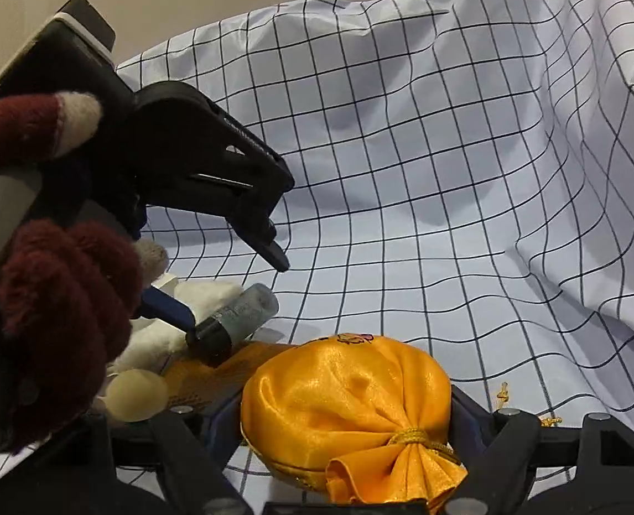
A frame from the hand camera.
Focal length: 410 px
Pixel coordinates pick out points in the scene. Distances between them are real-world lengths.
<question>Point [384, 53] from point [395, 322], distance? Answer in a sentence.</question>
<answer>The direct distance between point [384, 53] and point [395, 322] works out to 28.0 centimeters.</answer>
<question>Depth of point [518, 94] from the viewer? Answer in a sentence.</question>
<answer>From the lens, point [518, 94] is about 37.4 centimeters away.</answer>
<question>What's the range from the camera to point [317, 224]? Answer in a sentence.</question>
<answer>The depth of point [317, 224] is 46.2 centimeters.</answer>
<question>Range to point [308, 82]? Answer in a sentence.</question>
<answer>Point [308, 82] lies at roughly 42.0 centimeters from the camera.</answer>
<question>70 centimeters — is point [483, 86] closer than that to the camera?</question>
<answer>yes</answer>
